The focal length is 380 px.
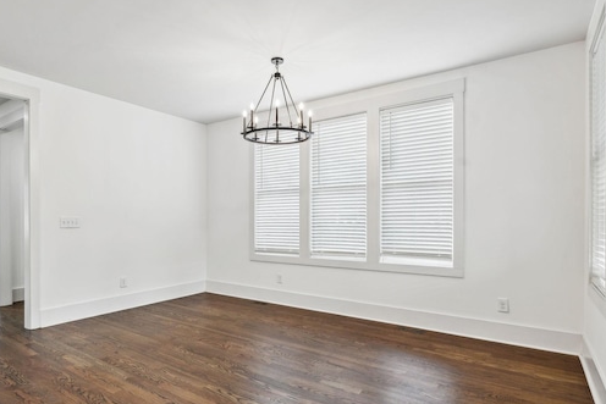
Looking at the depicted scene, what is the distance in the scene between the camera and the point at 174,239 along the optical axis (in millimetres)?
5357

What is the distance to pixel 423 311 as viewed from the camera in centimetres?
402

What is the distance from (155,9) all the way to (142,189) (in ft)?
9.15

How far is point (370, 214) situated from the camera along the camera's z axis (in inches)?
174

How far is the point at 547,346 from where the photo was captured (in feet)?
11.3

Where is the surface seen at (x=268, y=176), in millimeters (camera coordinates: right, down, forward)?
(-506, -352, 5325)

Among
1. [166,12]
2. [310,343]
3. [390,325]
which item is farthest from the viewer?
[390,325]

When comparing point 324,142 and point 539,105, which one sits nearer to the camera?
point 539,105

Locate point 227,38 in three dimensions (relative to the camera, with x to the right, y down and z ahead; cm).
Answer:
(-63, -135, 316)

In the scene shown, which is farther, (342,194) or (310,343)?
(342,194)

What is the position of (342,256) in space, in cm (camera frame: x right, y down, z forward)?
(48, 69, 468)

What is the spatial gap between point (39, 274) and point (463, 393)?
13.4 feet

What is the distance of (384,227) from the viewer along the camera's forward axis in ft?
14.3

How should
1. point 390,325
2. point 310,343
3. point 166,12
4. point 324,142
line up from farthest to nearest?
point 324,142 > point 390,325 > point 310,343 > point 166,12

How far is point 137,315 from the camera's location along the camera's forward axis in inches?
170

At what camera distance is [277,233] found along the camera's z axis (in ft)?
17.0

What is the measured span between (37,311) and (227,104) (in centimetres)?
328

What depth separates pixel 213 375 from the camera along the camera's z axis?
2672 mm

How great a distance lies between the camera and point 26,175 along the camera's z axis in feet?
12.4

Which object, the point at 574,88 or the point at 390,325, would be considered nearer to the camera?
the point at 574,88

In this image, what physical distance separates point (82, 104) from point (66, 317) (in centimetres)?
247

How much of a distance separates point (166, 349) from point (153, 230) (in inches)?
89.2

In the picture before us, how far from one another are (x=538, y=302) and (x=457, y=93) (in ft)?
6.89
